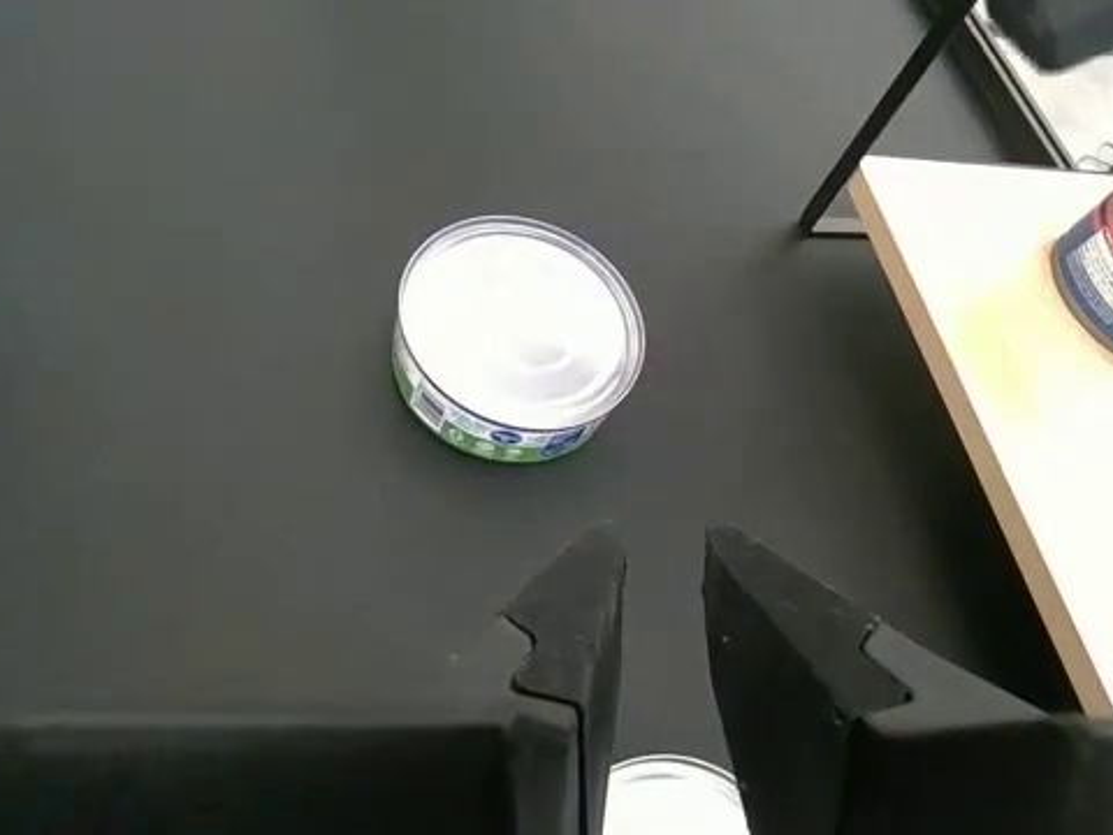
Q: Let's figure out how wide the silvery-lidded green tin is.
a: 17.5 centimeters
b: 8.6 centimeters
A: b
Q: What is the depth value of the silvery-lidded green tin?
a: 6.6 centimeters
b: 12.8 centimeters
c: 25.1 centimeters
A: c
